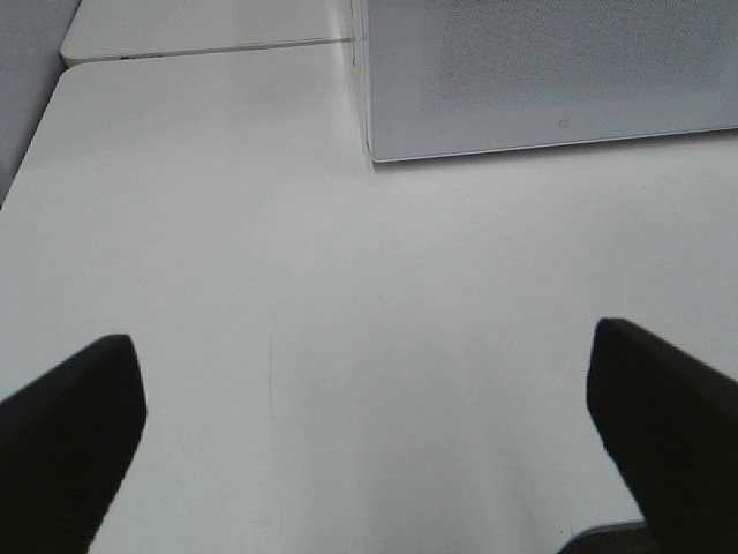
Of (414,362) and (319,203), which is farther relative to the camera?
(319,203)

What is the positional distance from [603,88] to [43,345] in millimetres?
501

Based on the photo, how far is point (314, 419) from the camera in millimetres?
386

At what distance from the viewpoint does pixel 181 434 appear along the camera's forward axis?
1.257 feet

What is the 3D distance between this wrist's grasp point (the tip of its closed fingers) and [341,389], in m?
0.286

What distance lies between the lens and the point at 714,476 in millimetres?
83

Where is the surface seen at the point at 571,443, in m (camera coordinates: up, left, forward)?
(-0.123, -0.131, 0.369)

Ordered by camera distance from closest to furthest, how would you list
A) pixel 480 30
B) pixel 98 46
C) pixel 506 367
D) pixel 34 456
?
pixel 34 456, pixel 506 367, pixel 480 30, pixel 98 46

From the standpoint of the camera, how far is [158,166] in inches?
22.34

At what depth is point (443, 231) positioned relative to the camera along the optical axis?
0.494 m

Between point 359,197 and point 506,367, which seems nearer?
point 506,367

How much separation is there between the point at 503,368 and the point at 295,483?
16.1 centimetres

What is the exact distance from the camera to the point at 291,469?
1.195 feet

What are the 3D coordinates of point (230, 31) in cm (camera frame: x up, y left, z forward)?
(28.2, 17.6, 73.5)

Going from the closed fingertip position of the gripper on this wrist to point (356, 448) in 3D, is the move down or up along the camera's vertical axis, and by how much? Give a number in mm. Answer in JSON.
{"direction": "down", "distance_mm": 96}

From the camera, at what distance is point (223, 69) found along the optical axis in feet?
2.227

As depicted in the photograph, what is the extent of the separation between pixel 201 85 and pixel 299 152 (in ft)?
0.574

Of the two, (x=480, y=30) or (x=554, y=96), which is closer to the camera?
(x=480, y=30)

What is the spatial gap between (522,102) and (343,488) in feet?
1.135

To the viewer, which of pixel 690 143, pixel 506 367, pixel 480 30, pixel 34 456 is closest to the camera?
pixel 34 456

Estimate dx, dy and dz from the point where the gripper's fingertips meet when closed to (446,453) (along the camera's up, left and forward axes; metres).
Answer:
(-0.098, -0.051, 0.247)

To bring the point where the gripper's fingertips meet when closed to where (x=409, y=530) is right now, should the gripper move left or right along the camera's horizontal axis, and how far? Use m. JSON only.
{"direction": "right", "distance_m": 0.025}

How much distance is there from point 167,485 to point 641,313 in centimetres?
35.4

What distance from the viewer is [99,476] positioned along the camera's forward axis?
106mm

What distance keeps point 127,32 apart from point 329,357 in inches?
22.09

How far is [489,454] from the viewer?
36.6 centimetres

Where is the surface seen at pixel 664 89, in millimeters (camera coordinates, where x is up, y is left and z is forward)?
(143, -263, 507)
